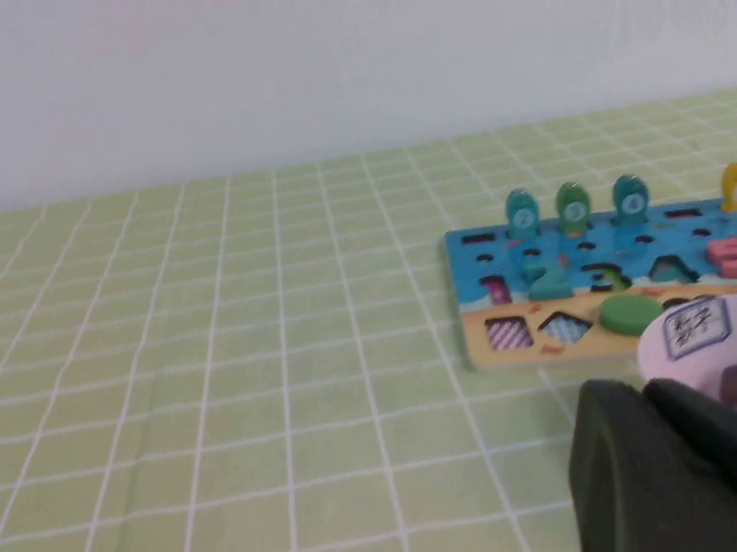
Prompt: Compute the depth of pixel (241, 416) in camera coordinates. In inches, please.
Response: 15.4 in

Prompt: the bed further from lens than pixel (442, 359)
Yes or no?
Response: not in view

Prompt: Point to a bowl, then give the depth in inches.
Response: (691, 335), 13.6 in

